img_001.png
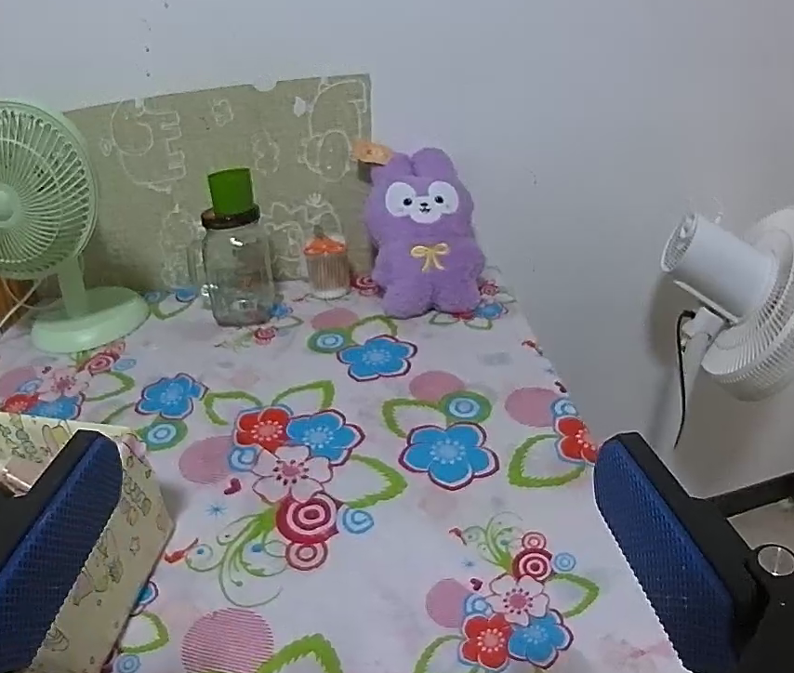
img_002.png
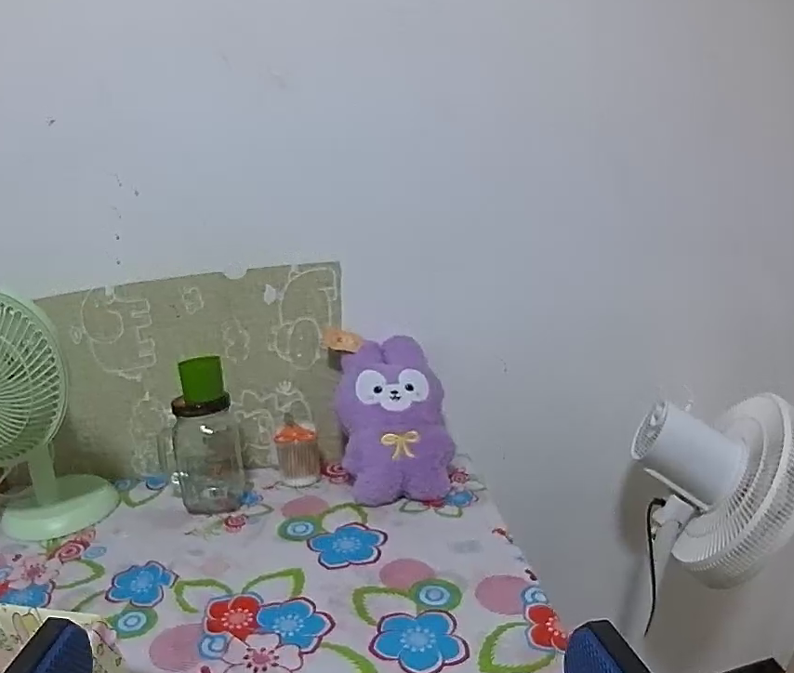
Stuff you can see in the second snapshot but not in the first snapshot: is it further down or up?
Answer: Up
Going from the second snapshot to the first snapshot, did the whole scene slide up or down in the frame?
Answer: Up
